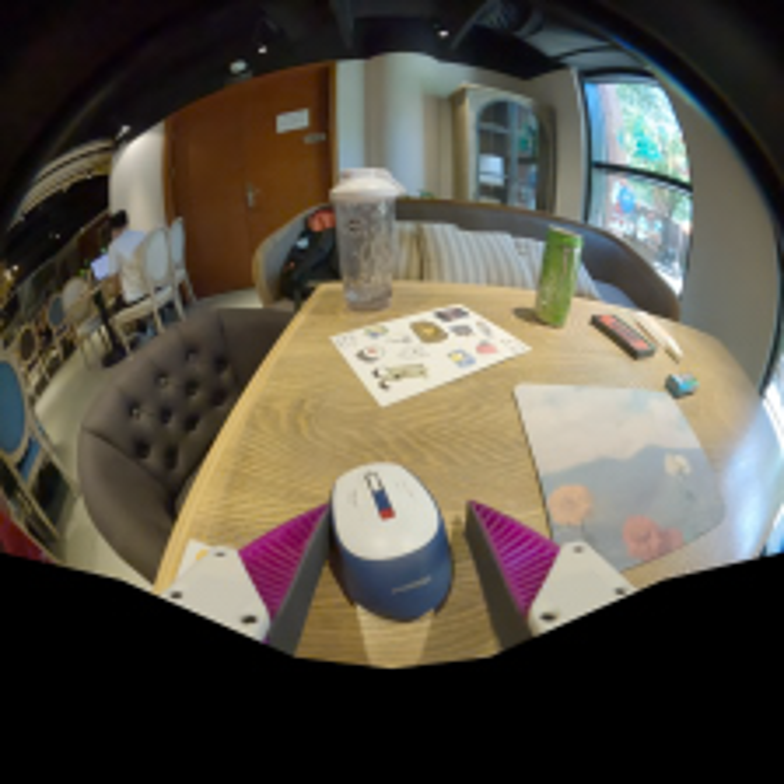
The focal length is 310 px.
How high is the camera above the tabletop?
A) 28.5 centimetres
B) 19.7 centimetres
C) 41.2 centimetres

B) 19.7 centimetres

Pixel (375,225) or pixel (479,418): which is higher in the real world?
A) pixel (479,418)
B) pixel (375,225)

B) pixel (375,225)

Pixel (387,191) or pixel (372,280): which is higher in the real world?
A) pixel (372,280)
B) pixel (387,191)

B) pixel (387,191)

